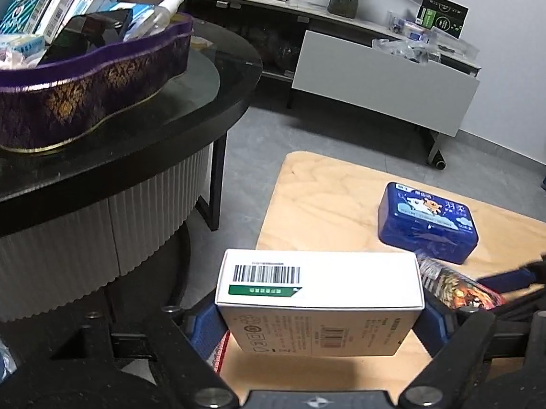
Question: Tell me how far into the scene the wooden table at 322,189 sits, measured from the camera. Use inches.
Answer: 13.8

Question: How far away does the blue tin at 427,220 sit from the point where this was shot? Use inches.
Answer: 11.7

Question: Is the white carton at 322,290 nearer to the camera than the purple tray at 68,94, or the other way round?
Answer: white carton

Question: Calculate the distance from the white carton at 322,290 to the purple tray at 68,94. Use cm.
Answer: 20.5

